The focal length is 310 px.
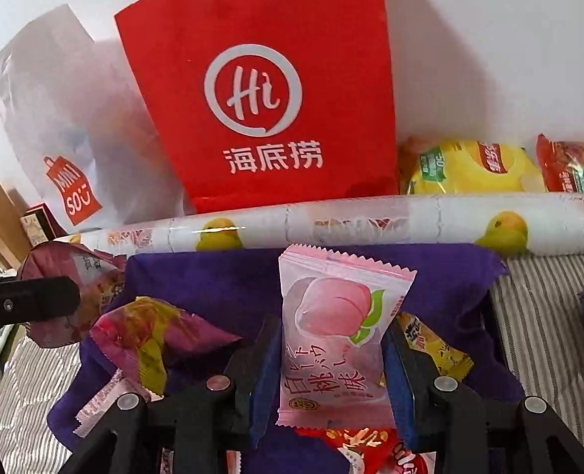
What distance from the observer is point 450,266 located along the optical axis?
0.208 meters

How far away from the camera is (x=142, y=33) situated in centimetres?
20.0

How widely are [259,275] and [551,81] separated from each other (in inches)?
15.78

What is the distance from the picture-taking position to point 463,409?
0.059 meters

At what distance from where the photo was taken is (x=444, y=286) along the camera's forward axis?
20.4cm

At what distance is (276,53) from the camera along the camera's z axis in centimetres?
20.2

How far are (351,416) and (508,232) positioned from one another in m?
0.193

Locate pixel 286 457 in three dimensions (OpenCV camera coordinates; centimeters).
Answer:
(-0.8, 14.0, 16.0)

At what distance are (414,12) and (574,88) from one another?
0.224 m

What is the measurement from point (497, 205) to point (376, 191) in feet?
0.363

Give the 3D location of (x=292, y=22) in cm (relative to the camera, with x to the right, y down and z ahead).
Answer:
(-0.5, -15.5, 18.4)

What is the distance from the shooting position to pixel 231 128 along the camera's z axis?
0.850ft

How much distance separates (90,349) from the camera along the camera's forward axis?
22.2 cm

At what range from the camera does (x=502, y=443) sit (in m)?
0.053

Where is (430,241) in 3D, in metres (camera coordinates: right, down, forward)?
(0.109, 0.003, 0.225)

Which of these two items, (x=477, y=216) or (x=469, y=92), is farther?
(x=469, y=92)

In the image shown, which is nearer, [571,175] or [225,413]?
[225,413]

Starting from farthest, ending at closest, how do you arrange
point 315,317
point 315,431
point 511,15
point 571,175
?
point 571,175
point 511,15
point 315,431
point 315,317

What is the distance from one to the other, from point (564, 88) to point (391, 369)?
0.398m

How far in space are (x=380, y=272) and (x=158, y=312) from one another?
0.543 ft

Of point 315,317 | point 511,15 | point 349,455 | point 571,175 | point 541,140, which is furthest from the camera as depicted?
point 541,140

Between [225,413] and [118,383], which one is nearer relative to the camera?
[225,413]

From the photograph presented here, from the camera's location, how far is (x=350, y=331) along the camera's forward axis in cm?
10.5
